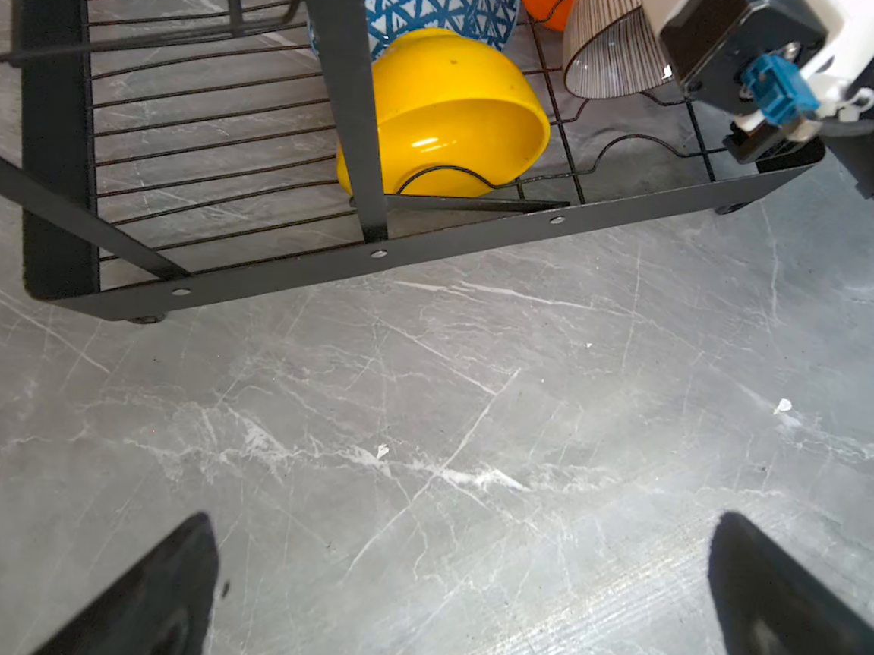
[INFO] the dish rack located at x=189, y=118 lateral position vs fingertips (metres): 0.179 left
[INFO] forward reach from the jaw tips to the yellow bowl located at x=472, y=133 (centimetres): 22.3
